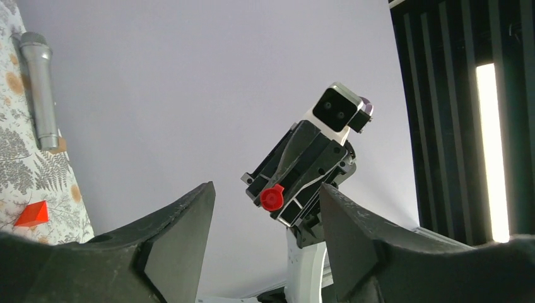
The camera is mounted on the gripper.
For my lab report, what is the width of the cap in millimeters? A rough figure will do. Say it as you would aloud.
eighteen millimetres

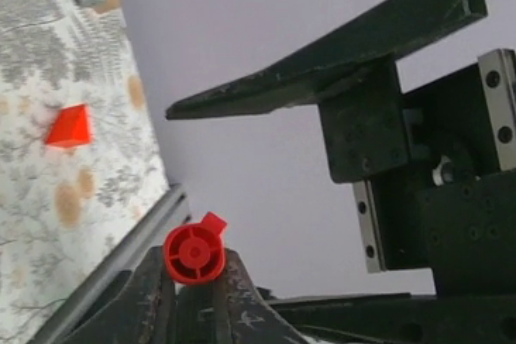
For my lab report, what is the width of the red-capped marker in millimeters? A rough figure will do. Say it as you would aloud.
thirteen millimetres

